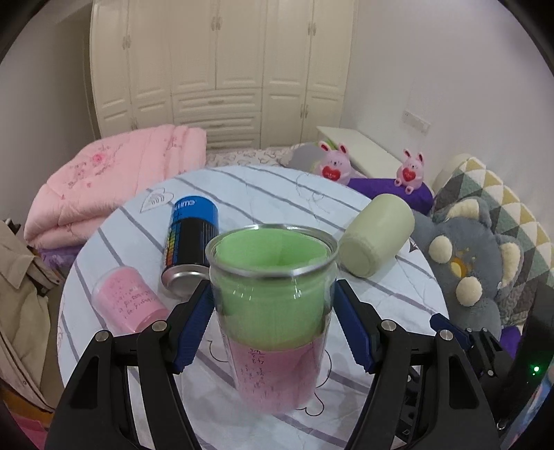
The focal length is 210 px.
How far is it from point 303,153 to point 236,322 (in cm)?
125.7

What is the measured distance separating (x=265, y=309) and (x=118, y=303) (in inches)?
6.01

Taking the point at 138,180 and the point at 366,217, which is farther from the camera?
the point at 138,180

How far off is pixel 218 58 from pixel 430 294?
1.915 metres

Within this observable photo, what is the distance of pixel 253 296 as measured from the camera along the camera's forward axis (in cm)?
8.3

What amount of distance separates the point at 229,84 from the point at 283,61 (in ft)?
1.635

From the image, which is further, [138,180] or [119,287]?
[138,180]

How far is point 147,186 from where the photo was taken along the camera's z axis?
0.711m

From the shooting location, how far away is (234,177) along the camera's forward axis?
40.3 cm

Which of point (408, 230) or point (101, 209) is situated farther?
point (101, 209)

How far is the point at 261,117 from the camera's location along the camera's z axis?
1.721 metres

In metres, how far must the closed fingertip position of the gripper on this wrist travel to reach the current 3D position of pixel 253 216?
0.199

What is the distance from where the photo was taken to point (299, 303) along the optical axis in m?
0.084

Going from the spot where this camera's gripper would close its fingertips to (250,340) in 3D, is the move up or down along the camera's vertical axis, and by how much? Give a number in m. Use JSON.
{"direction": "down", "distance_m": 0.018}

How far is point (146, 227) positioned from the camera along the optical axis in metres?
0.289

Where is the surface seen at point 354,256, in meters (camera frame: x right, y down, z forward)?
(0.095, 0.033, 0.233)

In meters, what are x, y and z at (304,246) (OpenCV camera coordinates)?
(0.018, 0.010, 0.118)

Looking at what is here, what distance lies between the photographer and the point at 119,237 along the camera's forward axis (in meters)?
0.269

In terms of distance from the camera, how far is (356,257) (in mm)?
232

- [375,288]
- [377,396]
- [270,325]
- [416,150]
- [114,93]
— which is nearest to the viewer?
[377,396]

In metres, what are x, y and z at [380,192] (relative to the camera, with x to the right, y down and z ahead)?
(0.373, -0.122, 0.666)

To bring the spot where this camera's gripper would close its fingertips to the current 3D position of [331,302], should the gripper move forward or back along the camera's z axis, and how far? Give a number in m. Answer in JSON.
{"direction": "back", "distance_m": 0.031}

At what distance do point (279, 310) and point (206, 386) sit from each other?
141mm

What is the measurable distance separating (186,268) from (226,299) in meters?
0.112

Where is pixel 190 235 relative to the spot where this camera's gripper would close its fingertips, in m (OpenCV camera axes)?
(-0.083, -0.027, 0.076)

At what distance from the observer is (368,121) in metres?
1.420

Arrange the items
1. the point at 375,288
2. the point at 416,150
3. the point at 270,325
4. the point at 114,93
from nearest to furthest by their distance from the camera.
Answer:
the point at 270,325
the point at 375,288
the point at 416,150
the point at 114,93
